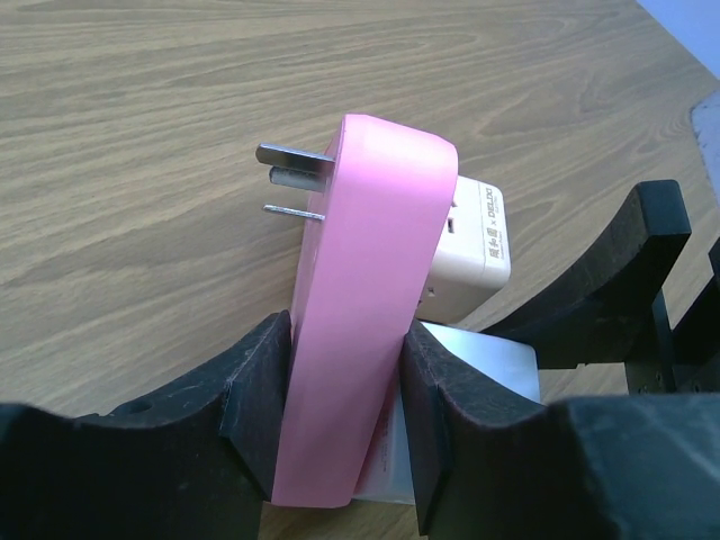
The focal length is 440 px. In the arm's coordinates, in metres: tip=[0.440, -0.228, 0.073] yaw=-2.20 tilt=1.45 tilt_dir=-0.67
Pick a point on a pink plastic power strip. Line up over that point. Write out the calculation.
Pink plastic power strip: pixel (384, 203)
Where the gripper would land: (345, 324)
Offset right in the image: about -0.005 m (measured parallel to the ground, though from here the point appears right of the landing spot)
Offset up in the image: about 0.011 m
Image right, in the arm's axes = (cos(yaw), sin(yaw)) = (cos(-2.20), sin(-2.20)) = (-0.589, -0.808)
Image up, in the arm's axes = (-sin(yaw), cos(yaw)) = (0.808, -0.589)
Move = offset right * image right + offset up * image up = -0.005 * (-0.589, -0.808) + 0.011 * (0.808, -0.589) = (0.012, -0.002) m
New position = tip + move = (0.440, -0.228) + (0.012, -0.002) = (0.452, -0.230) m
Distance to move = sqrt(0.012^2 + (-0.002)^2) = 0.012 m
Lined up before the move (within 0.02 m)? 0.012 < 0.02, so yes
